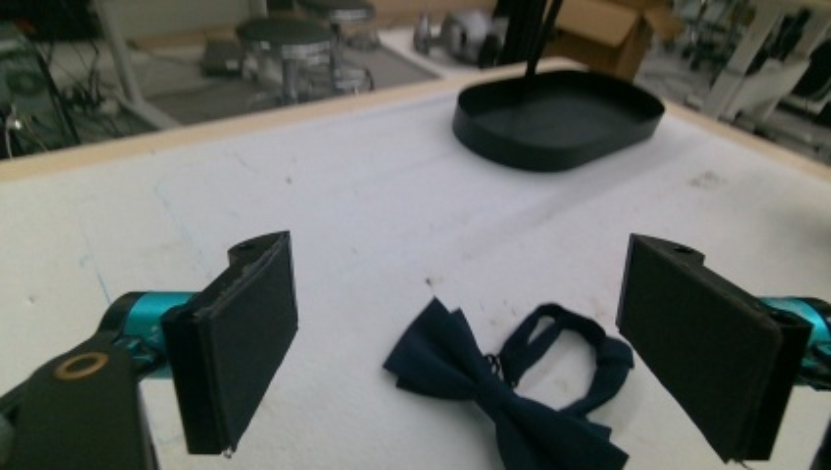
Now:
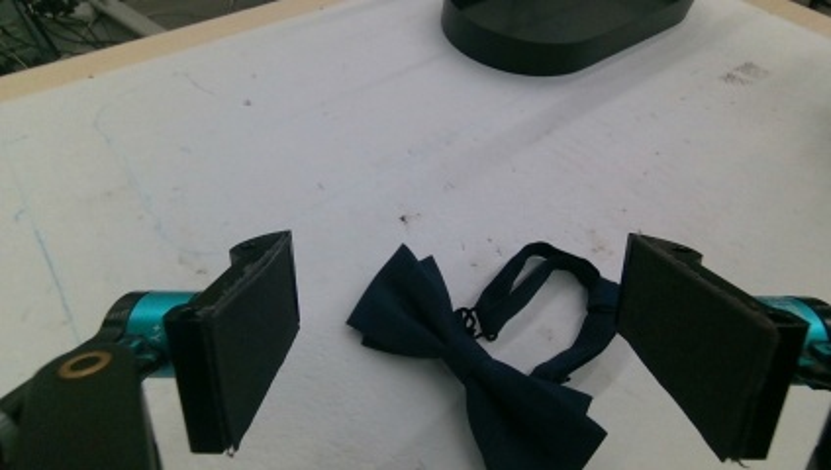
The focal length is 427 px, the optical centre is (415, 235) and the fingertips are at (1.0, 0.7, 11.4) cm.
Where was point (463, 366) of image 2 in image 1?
[493, 401]
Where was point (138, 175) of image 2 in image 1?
[192, 233]
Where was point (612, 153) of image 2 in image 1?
[604, 237]
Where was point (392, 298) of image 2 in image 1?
[426, 344]
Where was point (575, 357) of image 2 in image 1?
[590, 402]
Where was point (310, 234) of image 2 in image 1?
[346, 290]
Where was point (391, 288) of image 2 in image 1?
[424, 336]
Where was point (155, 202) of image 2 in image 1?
[207, 256]
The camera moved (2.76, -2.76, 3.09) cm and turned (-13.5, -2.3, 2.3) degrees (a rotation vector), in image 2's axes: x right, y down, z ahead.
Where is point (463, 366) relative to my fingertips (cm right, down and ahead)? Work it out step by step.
In image 1: (493, 401)
Lens distortion: small
Corrected for the turn = (493, 401) rotated by (13.5, 2.3, -2.3) degrees = (510, 291)
Shift in y = 291 - 366 = -75 px
Pixels from centre = 291 - 235 = 56 px
Depth = (focal length · move down - pixels from centre · move ahead) / shift = (427 · (-2.76) - 56 · 3.09) / (-75) = (-1178.52 - 173.04) / (-75) = -1351.56 / (-75) = 18.0 cm
Right of the camera = (x - centre x) · depth / focal length = (463 - 415) · 18.0 / 427 = 2.0 cm
Down from the camera = (y - centre y) · depth / focal length = (366 - 235) · 18.0 / 427 = 5.5 cm
Offset = (right, down, depth) - fingertips = (2.0, 5.5, 18.0) - (1.0, 0.7, 11.4) = (1.0, 4.8, 6.6) cm
Would closing now pinch that exact spot? no
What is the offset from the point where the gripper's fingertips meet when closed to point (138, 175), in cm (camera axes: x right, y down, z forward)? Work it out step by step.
In image 1: (192, 233)
Lens distortion: small
Corrected for the turn = (192, 233) rotated by (13.5, 2.3, -2.3) degrees = (206, 140)
Shift in x = 206 - 138 = 68 px
Pixels from centre = 206 - 415 = -209 px
Depth = (focal length · move right - pixels from centre · move ahead) / shift = (427 · 2.76 - (-209) · 3.09) / 68 = (1178.52 - (-645.81)) / 68 = 1824.33 / 68 = 26.8 cm
Right of the camera ≈ -17.6 cm
Down from the camera ≈ -3.8 cm
Offset = (right, down, depth) - fingertips = (-17.6, -3.8, 26.8) - (1.0, 0.7, 11.4) = (-18.6, -4.5, 15.4) cm
Would closing now pinch that exact spot? no
